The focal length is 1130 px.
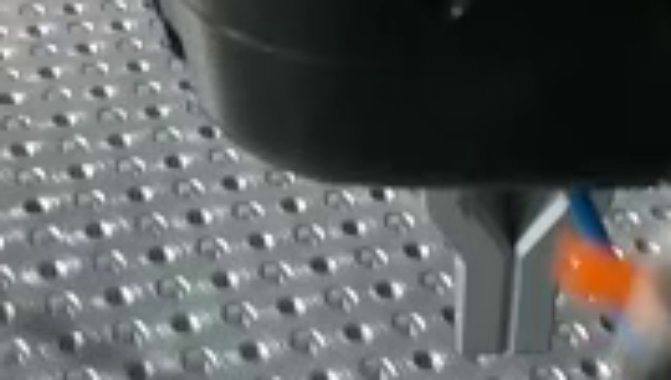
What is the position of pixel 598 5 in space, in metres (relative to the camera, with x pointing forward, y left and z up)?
(0.081, -0.019, 0.013)

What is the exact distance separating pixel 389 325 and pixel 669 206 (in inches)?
4.29

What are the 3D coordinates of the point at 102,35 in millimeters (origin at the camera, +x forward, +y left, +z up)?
(408, 81, 54)

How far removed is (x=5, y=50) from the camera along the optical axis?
39.5cm

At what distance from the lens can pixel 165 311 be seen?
29.7 cm

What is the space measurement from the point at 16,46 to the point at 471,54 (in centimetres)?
33.6

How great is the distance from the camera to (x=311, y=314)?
0.30m

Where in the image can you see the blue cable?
(587,225)

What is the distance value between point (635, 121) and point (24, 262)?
0.24m

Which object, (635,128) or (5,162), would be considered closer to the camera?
(635,128)

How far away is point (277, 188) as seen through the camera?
34.4 centimetres

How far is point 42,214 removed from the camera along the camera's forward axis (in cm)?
32.5

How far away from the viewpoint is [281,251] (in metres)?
0.32

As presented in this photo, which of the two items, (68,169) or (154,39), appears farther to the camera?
(154,39)

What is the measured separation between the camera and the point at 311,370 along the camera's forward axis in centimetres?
28.4

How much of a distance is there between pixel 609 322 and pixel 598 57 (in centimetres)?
23.5

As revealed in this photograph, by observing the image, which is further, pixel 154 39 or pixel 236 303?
pixel 154 39

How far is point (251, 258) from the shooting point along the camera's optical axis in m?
0.32
